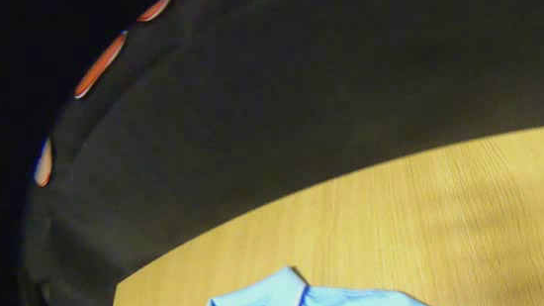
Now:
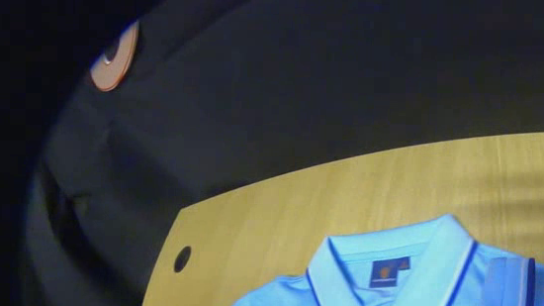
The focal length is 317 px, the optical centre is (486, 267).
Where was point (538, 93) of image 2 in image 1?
[348, 136]
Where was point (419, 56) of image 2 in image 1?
[240, 133]
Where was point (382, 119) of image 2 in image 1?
[236, 187]
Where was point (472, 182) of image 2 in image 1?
[310, 229]
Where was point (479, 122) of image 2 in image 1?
[312, 171]
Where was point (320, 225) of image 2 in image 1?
[209, 287]
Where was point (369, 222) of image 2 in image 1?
[240, 279]
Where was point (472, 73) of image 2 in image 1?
[285, 135]
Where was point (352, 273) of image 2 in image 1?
out of view
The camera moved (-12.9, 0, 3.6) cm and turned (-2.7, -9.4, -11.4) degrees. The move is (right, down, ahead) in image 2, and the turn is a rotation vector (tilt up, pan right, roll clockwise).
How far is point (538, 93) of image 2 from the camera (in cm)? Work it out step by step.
In image 1: (348, 136)
Lens distortion: too large to triangulate
Depth ~ 29.9 cm
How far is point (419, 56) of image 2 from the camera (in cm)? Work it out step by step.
In image 1: (240, 133)
Lens distortion: too large to triangulate
Depth ~ 23.7 cm
